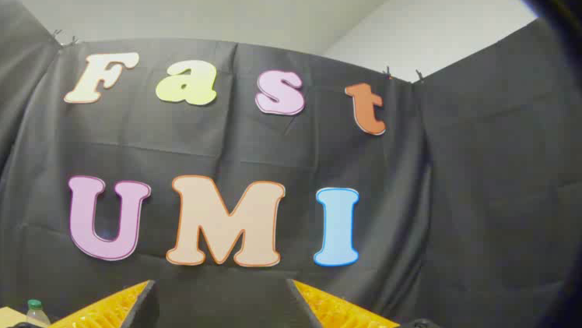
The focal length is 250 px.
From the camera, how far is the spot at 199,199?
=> 751 millimetres
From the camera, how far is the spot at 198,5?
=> 1787 millimetres
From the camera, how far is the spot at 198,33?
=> 2114 millimetres
